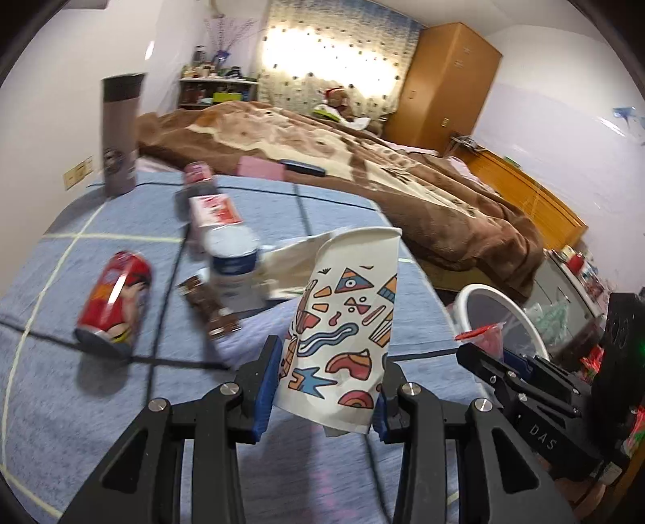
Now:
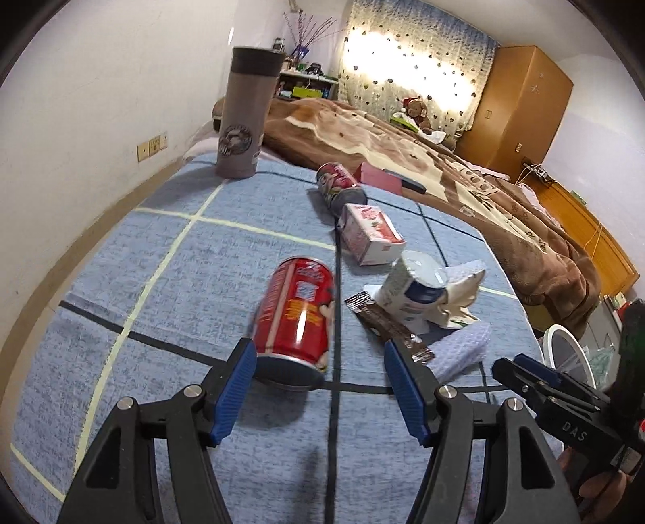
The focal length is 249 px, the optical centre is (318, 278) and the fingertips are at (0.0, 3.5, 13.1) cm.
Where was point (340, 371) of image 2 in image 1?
[158, 347]
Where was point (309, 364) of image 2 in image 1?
[100, 335]
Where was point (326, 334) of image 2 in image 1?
[121, 310]
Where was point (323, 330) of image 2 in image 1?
[118, 306]
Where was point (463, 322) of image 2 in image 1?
[302, 291]
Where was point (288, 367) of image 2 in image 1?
[93, 340]
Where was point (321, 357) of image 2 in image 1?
[112, 329]
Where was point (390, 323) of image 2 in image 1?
[206, 300]
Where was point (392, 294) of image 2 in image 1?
[211, 272]
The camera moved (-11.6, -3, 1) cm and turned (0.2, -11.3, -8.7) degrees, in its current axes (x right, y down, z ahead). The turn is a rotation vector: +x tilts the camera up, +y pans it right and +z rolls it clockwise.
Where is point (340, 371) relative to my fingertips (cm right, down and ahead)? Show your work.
In image 1: (158, 347)
Lens distortion: too large to triangulate
Depth: about 17.5 cm
Right of the camera: about 1.6 cm
Down from the camera: about 6.8 cm
Offset = (right, down, depth) - fingertips = (1.6, 6.8, 17.5) - (0.0, 3.5, 13.1) = (1.6, 3.3, 4.4) cm
Between the fingers? no
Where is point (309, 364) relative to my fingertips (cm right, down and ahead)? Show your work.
In image 1: (100, 335)
Lens distortion: too large to triangulate
Depth: about 12.8 cm
Right of the camera: about -0.5 cm
Down from the camera: about 4.6 cm
Offset = (right, down, depth) - fingertips = (-0.5, 4.6, 12.8) - (0.0, 3.5, 13.1) = (-0.5, 1.1, -0.3) cm
Between the fingers? maybe
